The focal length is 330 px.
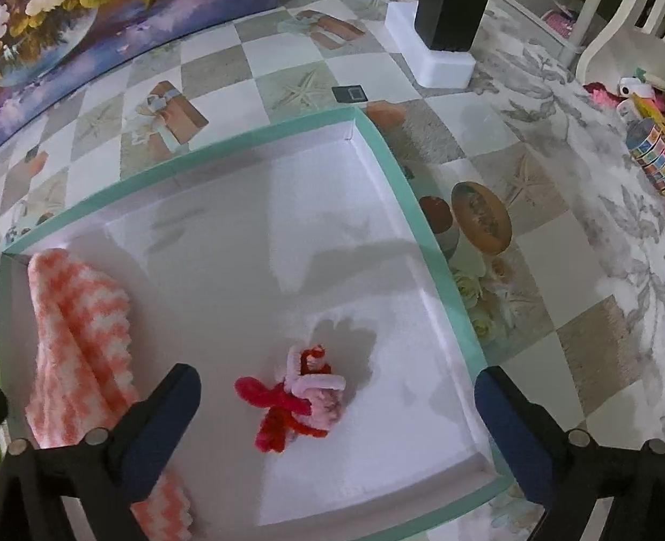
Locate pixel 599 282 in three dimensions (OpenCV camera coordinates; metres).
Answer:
(0.195, 0.009, 0.183)

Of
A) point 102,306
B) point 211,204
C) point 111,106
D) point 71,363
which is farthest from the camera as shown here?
point 111,106

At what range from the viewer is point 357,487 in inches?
5.82

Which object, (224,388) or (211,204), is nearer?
(224,388)

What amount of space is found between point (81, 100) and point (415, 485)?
462 millimetres

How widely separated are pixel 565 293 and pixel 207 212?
9.58 inches

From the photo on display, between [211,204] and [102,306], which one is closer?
[102,306]

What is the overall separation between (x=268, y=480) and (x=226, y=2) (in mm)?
441

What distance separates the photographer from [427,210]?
20.2 centimetres

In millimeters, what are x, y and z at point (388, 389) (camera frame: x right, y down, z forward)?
(29, 63, 165)

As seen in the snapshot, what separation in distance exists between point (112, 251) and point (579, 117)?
1.423 feet

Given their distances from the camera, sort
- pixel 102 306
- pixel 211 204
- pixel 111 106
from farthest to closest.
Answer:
1. pixel 111 106
2. pixel 211 204
3. pixel 102 306

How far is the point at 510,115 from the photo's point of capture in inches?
9.22

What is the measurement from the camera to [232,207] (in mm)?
198

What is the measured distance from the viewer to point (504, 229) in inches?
7.78

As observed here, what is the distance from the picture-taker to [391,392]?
16.4 cm

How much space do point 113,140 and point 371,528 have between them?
0.339m

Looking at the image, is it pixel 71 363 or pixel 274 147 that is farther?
pixel 274 147

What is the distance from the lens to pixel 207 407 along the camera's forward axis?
16.1 centimetres

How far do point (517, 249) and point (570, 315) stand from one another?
6.0 cm

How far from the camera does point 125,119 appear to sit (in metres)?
0.233

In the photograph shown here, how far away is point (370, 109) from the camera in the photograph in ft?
0.756

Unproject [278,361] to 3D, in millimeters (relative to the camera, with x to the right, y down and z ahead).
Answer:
(-29, 48, 170)
